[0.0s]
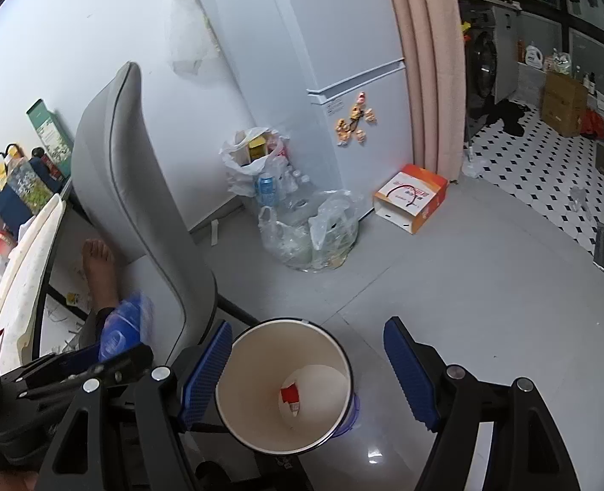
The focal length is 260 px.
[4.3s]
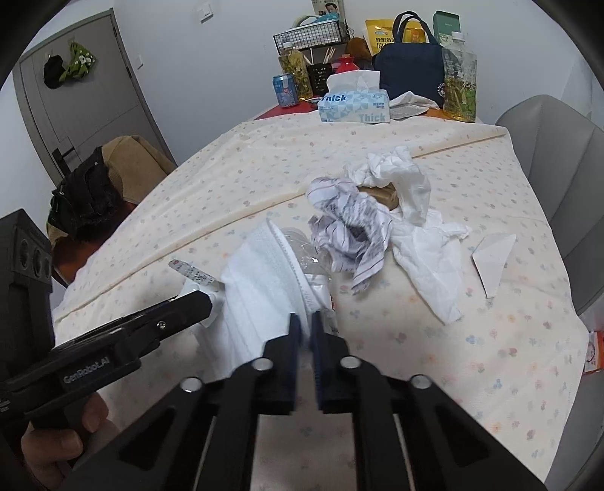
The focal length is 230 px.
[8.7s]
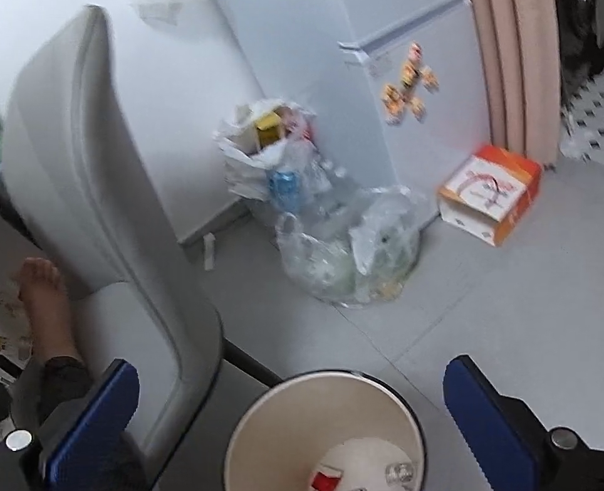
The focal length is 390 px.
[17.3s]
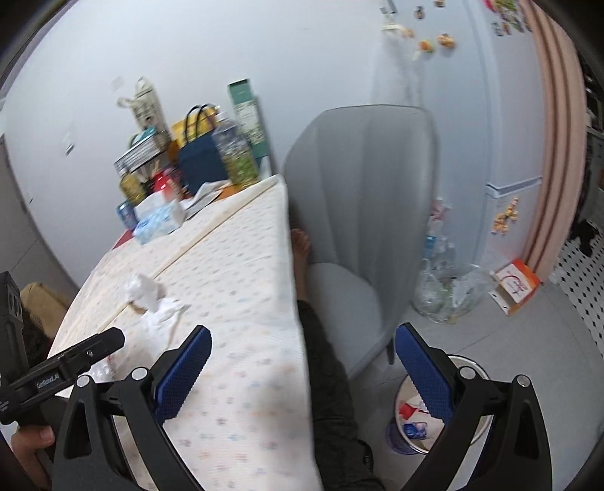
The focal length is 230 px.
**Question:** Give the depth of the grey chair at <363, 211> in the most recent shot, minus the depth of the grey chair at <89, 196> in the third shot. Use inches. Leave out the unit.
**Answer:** 8.5

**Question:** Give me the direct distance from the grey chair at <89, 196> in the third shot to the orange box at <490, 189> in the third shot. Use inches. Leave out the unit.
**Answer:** 37.4

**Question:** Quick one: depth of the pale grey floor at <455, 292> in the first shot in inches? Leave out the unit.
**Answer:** 30.5

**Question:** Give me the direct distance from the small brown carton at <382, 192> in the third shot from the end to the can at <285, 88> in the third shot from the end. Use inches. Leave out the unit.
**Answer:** 23.1

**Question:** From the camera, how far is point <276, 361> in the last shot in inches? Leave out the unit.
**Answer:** 8.4

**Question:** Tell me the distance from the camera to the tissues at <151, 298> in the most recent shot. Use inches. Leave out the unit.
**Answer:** 11.6

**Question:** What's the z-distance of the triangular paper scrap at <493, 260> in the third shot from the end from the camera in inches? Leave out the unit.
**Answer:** 6.0

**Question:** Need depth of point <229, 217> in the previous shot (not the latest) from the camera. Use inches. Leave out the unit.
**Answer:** 54.5

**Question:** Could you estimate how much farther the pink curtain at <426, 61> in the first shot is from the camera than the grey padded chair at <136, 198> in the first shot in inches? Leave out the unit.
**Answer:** 13.8

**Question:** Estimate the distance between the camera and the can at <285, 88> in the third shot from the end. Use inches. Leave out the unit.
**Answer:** 21.8

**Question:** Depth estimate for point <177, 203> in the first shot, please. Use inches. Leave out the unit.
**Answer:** 46.4

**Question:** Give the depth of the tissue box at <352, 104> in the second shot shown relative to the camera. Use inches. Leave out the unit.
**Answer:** 13.8

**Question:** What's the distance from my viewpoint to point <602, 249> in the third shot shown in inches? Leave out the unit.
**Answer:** 31.9

